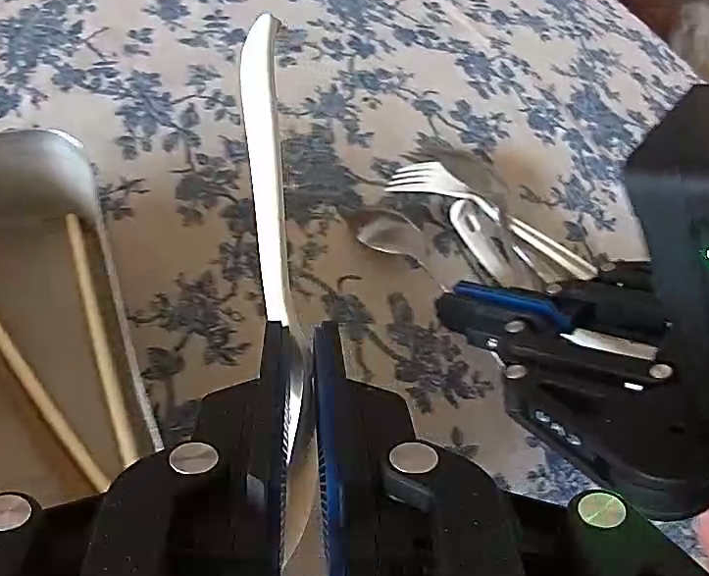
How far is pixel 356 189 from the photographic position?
30.6cm

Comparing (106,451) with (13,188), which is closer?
(106,451)

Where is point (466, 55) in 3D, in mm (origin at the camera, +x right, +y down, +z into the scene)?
(82, -163, 402)

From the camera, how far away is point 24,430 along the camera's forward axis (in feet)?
0.652

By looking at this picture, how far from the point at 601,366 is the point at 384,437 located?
131mm

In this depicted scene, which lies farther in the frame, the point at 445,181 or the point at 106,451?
the point at 445,181

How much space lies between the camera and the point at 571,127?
38.2 cm

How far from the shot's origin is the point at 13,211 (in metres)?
0.238

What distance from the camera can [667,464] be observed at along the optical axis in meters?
0.154

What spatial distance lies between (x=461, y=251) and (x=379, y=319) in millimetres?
62

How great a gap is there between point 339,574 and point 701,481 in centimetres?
12.7

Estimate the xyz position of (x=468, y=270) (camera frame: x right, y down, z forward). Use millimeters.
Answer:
(56, -8, 292)

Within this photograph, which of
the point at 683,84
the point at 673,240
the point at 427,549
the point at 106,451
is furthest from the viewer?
the point at 683,84

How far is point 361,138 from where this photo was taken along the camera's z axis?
0.329 meters

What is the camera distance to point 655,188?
0.133 m

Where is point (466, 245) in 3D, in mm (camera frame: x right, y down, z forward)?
(56, -20, 301)

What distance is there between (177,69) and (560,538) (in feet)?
1.077

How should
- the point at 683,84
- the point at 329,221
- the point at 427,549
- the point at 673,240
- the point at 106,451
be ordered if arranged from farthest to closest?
the point at 683,84 > the point at 329,221 > the point at 106,451 > the point at 673,240 > the point at 427,549

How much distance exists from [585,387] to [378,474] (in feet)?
0.432

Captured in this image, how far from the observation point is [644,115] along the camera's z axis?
418 mm

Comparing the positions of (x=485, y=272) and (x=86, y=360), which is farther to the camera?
(x=485, y=272)

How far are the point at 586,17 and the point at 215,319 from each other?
0.457 m

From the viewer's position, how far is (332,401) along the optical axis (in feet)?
0.311
